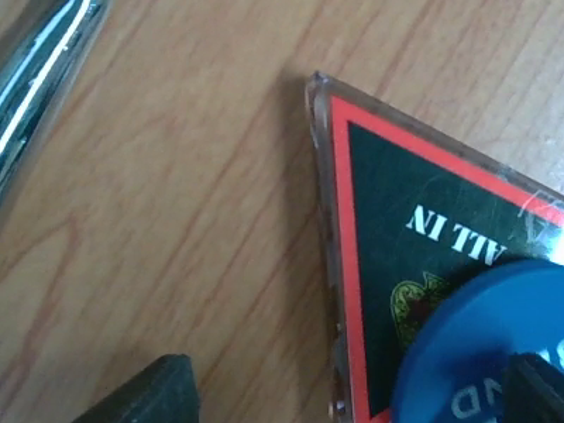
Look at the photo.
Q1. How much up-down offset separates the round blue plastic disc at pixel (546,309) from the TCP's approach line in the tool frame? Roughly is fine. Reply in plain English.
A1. Relative to where the jaws point in the wrist view, the round blue plastic disc is 11 mm up.

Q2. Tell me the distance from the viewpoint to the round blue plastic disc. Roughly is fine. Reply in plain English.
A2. The distance between the camera and the round blue plastic disc comes out to 97 mm.

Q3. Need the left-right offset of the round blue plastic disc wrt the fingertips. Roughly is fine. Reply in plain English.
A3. In the left-right direction, the round blue plastic disc is displaced from the claw by 35 mm to the right.

